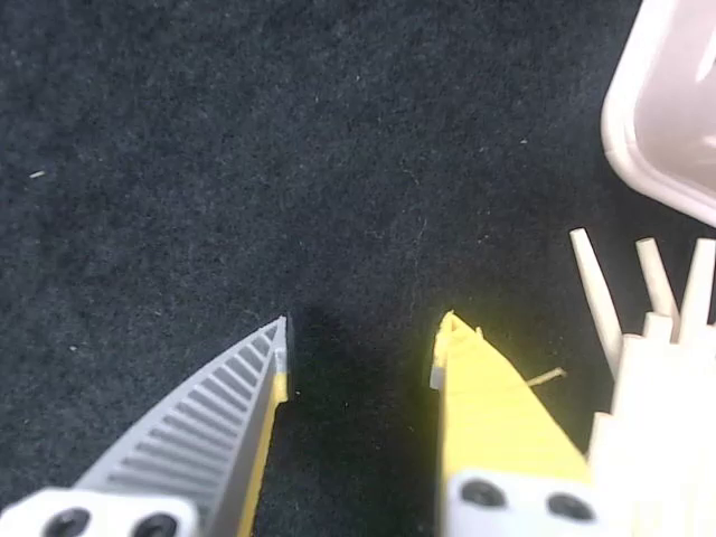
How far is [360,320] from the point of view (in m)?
0.13

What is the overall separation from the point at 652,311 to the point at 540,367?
34 millimetres

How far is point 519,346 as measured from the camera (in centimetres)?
13.8

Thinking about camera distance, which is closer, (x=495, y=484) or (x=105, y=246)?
(x=495, y=484)

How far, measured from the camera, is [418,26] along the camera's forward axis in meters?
0.13

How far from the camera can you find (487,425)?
0.290 feet

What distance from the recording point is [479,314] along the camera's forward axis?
13.6 centimetres

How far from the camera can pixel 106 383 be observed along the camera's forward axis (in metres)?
0.13

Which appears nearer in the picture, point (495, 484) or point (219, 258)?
point (495, 484)

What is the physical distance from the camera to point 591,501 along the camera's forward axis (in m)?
0.07

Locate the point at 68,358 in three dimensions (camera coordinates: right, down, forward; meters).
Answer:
(-0.068, 0.024, 0.126)

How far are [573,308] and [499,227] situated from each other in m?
0.03

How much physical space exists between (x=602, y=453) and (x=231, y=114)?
12.2 cm

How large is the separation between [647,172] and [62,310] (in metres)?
0.15

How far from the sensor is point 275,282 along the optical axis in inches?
5.09

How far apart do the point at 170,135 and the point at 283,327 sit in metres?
0.05

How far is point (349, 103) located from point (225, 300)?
0.06 m

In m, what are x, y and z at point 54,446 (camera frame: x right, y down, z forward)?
(-0.073, 0.046, 0.127)

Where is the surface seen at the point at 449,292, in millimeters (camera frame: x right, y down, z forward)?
(27, 8, 135)

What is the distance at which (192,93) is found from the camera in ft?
0.41

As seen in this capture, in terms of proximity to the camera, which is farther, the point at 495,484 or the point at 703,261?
the point at 703,261
